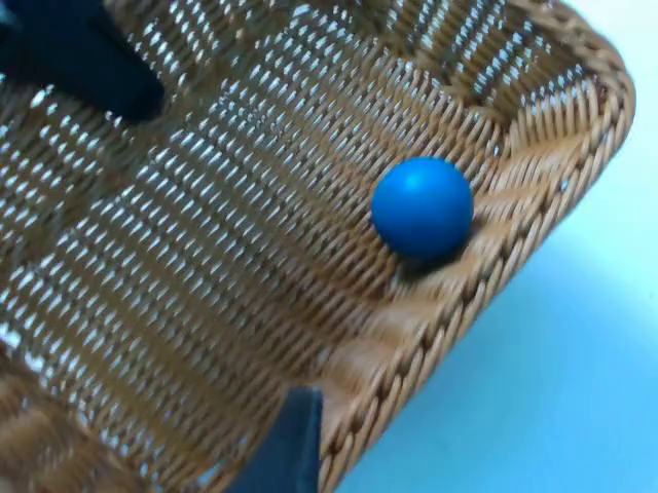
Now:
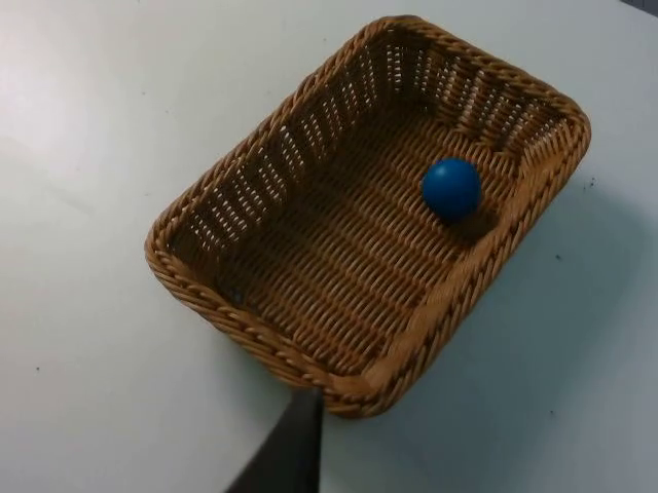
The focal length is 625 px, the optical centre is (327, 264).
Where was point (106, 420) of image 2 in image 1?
out of view
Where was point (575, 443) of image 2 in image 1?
out of view
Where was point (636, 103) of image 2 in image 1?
out of view
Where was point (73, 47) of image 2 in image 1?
out of view
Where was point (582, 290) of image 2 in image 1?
out of view
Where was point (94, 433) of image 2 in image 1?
out of view
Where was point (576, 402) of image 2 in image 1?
out of view
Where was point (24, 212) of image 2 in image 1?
out of view
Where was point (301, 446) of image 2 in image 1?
on the gripper
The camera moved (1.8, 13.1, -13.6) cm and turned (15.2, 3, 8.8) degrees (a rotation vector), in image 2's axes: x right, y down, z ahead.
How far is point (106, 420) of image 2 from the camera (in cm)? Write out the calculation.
Match in image 1: out of view, so can't triangulate
Estimated depth ≈ 41.0 cm
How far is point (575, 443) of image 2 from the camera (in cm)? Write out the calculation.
Match in image 1: out of view, so can't triangulate
Estimated depth ≈ 40.8 cm
